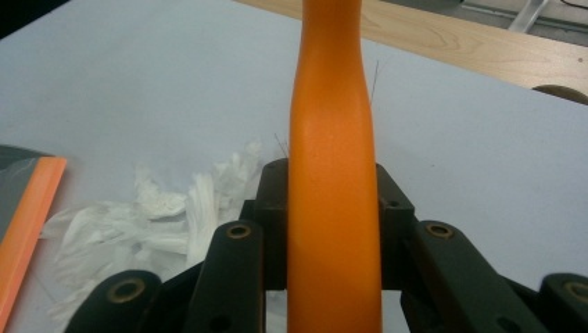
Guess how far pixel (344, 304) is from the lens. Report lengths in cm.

6.6 cm

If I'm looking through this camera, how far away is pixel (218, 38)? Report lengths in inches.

12.0 in

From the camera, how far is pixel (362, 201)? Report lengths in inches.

2.9 in

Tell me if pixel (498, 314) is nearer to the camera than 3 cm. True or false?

false

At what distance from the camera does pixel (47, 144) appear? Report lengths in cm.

24.7 cm

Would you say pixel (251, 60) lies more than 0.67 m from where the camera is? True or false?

false

